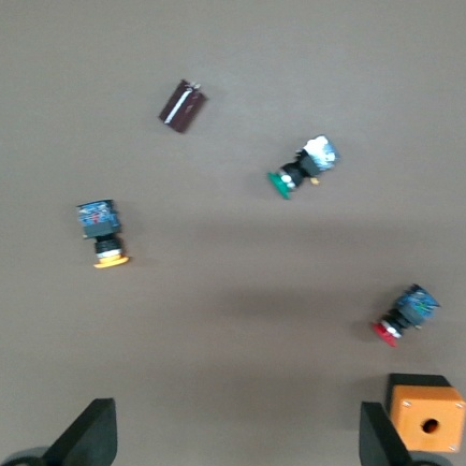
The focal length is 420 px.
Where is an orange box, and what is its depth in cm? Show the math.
Position in the image: (427, 413)
Opposite edges: (426, 450), (430, 386)
Size in pixels = √((430 - 426)² + (450 - 386)²) = 64 px
Physical size ≈ 7.7 cm
Depth = focal length · physical size / size in pixels = 420 · 7.7 / 64 = 50.5 cm
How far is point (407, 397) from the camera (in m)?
0.496
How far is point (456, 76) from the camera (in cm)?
46.1
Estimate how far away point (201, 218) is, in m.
0.507
